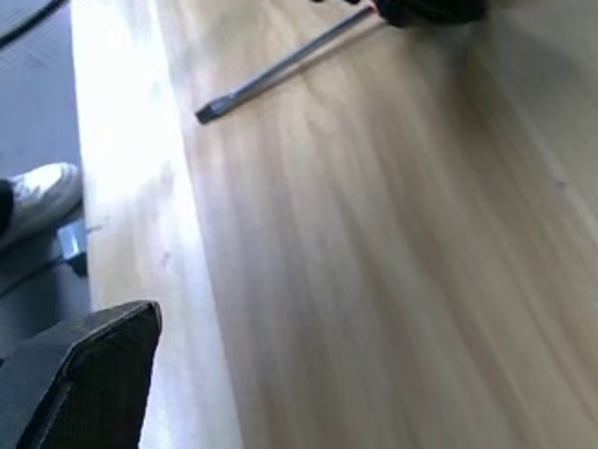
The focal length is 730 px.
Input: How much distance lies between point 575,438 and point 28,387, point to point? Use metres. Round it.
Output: 0.18
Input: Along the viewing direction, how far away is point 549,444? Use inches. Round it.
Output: 8
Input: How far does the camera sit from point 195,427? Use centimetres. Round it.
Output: 26
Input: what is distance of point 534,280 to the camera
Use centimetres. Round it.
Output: 24
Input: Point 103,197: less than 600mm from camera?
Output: Yes.
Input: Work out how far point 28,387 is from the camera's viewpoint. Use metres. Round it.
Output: 0.07
